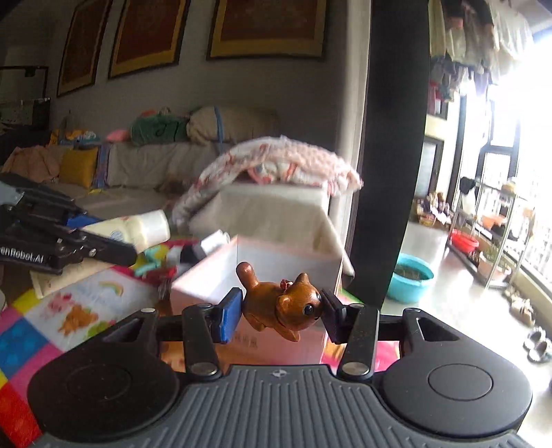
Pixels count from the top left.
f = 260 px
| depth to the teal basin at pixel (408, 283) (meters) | 1.23 |
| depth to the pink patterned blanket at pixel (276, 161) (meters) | 0.58 |
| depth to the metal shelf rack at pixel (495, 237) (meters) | 1.46 |
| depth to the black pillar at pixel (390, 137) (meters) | 0.90 |
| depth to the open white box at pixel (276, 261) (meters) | 0.45 |
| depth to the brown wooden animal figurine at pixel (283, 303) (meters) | 0.12 |
